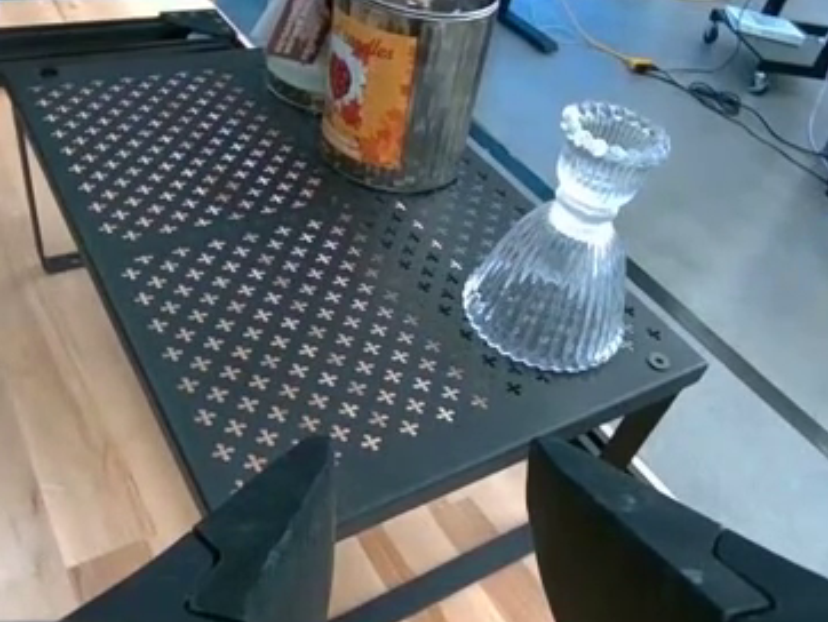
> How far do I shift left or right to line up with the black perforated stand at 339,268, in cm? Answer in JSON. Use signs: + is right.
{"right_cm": -2.5}
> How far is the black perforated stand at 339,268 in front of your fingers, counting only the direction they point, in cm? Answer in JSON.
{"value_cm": 21.3}
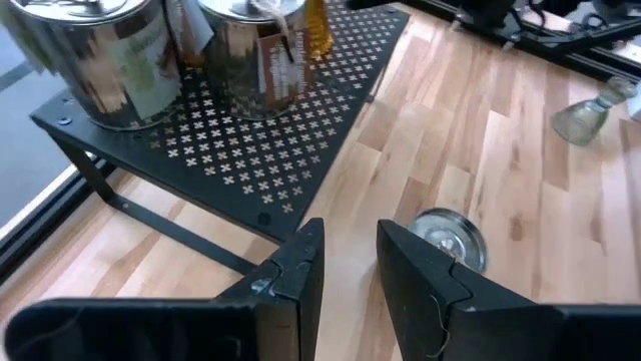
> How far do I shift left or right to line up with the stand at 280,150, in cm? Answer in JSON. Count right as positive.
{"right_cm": -4.4}
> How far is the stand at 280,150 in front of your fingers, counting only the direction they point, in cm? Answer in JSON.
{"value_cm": 15.6}
